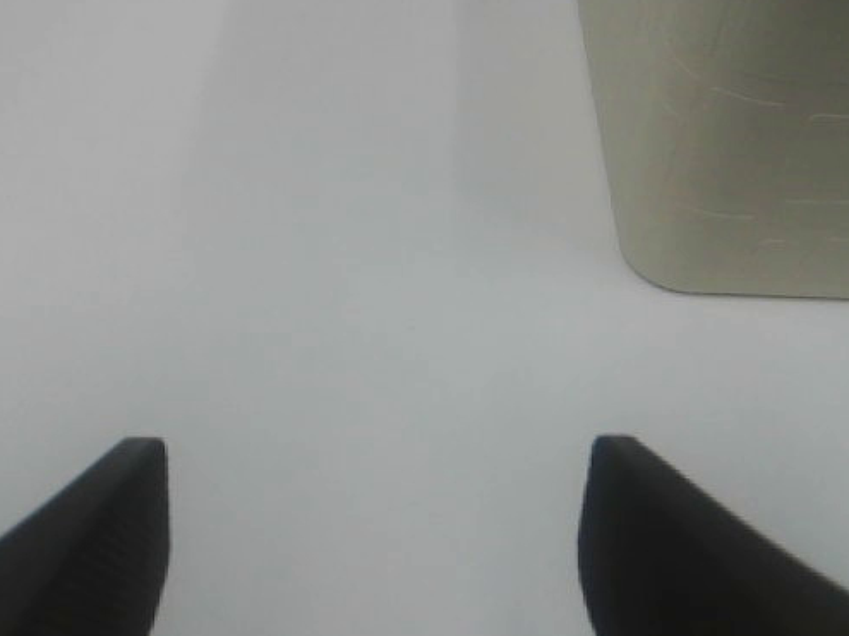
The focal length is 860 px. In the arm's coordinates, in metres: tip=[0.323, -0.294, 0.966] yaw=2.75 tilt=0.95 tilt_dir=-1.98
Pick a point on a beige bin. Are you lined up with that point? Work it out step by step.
Beige bin: at (760, 117)
Spot straight below the gripper: below the image
Offset right in the image: about 0.159 m
Offset up in the image: about 0.197 m
Image right, in the arm's axes = (cos(yaw), sin(yaw)) = (cos(2.75), sin(2.75)) = (-0.924, 0.382)
Image up, in the arm's axes = (-sin(yaw), cos(yaw)) = (-0.382, -0.924)
Move = offset right * image right + offset up * image up = 0.159 * (-0.924, 0.382) + 0.197 * (-0.382, -0.924) = (-0.222, -0.121) m
New position = tip + move = (0.323, -0.294) + (-0.222, -0.121) = (0.101, -0.415) m
Length of the move = sqrt((-0.222)^2 + (-0.121)^2) = 0.253 m
Lined up (within 0.02 m)? 0.253 >= 0.02, so no
